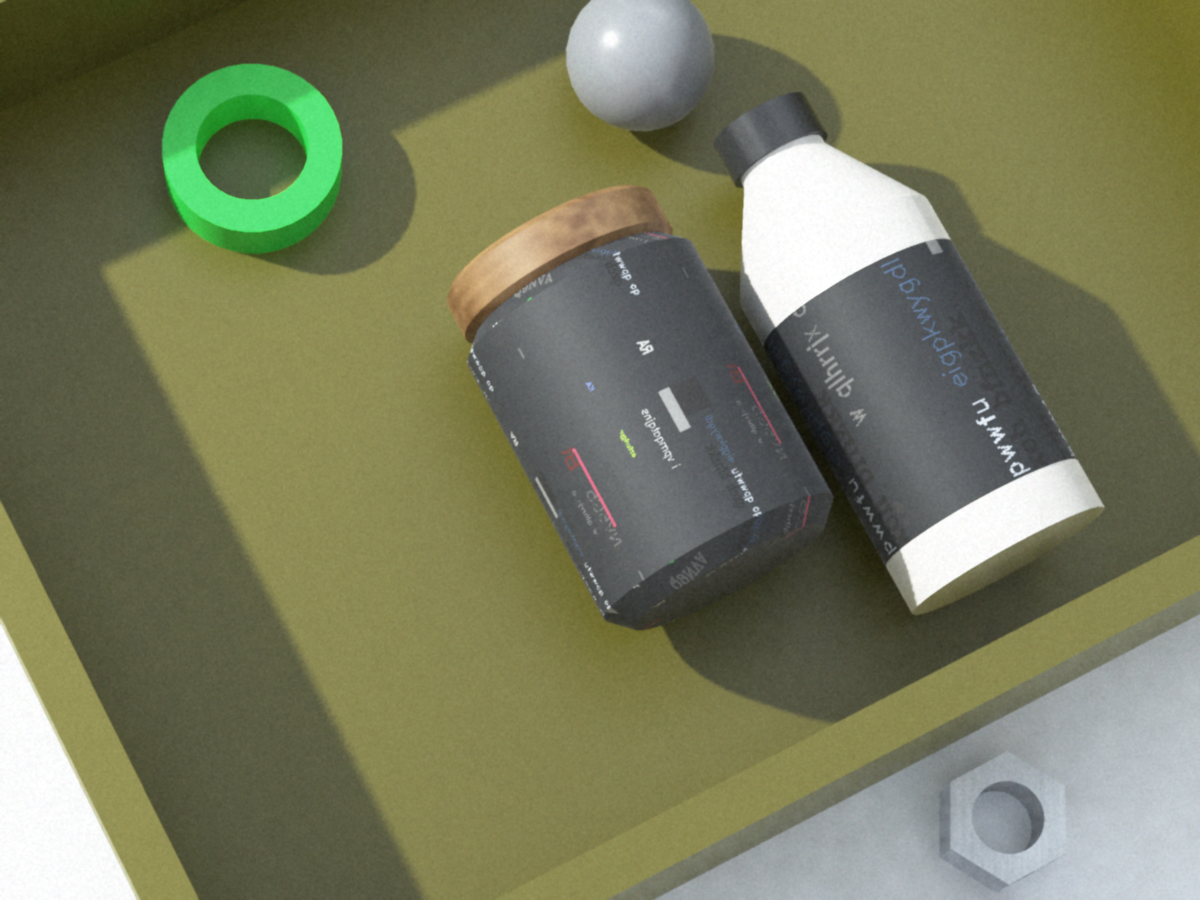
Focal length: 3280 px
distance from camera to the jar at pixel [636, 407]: 0.865m.
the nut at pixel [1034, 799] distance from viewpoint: 0.907m.
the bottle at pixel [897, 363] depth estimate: 0.886m.
